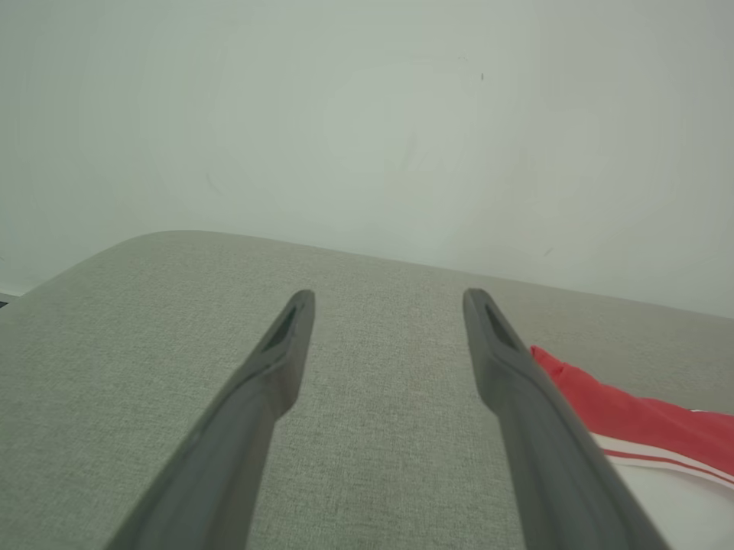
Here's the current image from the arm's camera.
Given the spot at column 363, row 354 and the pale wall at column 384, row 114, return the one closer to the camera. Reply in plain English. Closer: the spot at column 363, row 354
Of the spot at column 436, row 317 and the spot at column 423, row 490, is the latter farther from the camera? no
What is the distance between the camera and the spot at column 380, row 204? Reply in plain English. About 24.1 inches.
